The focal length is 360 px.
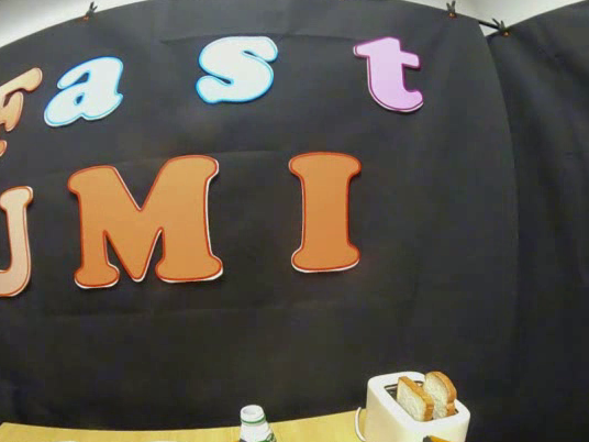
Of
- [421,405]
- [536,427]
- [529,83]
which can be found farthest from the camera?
[529,83]

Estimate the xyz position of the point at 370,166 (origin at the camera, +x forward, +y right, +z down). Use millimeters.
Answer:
(821, 178, -152)

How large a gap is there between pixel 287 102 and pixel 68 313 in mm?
776

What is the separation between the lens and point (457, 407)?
1.344 feet

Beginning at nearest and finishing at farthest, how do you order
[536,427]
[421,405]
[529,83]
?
[421,405], [536,427], [529,83]

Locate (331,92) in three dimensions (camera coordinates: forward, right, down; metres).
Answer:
(0.812, 0.081, -0.363)

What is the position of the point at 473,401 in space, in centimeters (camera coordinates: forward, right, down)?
(79.9, 52.5, 58.4)

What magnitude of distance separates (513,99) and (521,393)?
97.0 centimetres

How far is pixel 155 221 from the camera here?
0.745 meters

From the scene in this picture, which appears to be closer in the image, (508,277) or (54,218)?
(54,218)

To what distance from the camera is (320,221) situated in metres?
0.797

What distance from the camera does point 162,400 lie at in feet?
2.392

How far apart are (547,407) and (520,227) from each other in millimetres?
561

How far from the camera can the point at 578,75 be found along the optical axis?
2.051 feet

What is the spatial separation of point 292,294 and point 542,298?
63.9 centimetres

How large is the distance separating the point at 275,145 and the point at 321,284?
1.241 ft

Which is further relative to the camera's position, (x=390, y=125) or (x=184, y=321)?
(x=390, y=125)

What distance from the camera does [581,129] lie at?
635mm

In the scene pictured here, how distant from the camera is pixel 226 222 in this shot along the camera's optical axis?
2.524ft

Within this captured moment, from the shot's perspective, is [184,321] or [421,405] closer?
[421,405]

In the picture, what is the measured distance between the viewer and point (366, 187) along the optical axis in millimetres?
816

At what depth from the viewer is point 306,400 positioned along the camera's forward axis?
779 millimetres

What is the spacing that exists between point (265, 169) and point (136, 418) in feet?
2.570
